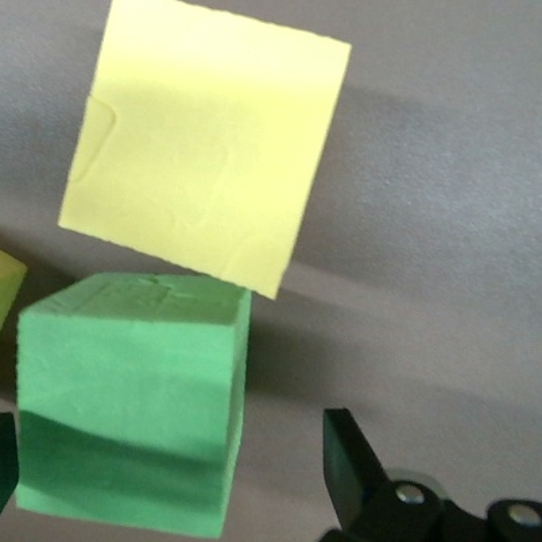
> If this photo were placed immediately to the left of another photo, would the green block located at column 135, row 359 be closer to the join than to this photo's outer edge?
no
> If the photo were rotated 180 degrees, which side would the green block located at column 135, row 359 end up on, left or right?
right
